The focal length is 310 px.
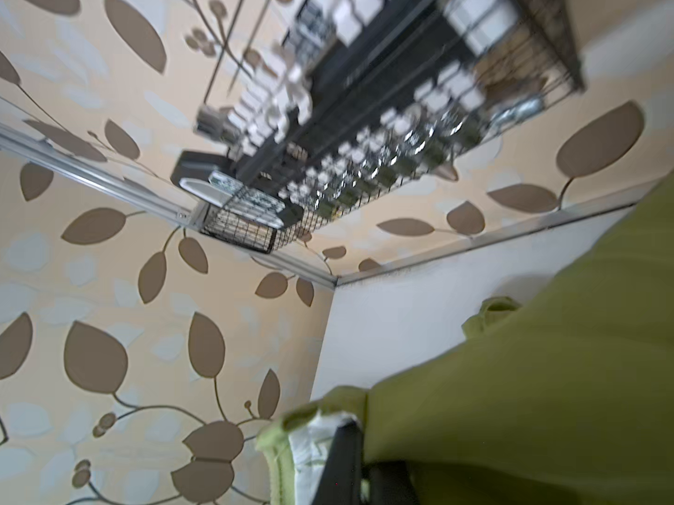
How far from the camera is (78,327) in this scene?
702mm

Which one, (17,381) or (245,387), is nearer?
(17,381)

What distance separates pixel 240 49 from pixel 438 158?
291mm

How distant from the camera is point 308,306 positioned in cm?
97.8

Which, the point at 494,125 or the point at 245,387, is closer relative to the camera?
the point at 494,125

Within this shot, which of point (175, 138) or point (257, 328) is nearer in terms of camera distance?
point (175, 138)

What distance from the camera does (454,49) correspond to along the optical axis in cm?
13.0

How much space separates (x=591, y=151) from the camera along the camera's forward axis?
34.7 cm

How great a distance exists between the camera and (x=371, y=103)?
169 mm

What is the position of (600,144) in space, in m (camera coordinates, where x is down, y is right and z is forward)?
(-0.119, 0.311, 0.335)

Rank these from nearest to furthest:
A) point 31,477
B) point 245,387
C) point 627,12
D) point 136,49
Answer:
point 627,12 → point 136,49 → point 31,477 → point 245,387

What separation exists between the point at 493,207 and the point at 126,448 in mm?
846

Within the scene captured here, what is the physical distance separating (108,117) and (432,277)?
0.634 meters

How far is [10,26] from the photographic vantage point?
43.2cm

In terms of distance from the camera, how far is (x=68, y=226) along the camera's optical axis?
0.725 metres

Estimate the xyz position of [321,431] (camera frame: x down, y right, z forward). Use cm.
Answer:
(4.9, -0.4, 9.5)

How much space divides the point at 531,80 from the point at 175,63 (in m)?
0.427

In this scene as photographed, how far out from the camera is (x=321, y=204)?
0.944 ft

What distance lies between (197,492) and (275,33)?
0.870m

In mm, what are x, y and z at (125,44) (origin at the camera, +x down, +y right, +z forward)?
(-245, -262, 403)

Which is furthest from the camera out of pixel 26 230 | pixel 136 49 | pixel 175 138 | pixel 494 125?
pixel 26 230

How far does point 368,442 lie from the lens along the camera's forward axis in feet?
0.249

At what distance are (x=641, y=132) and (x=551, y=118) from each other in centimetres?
9.6
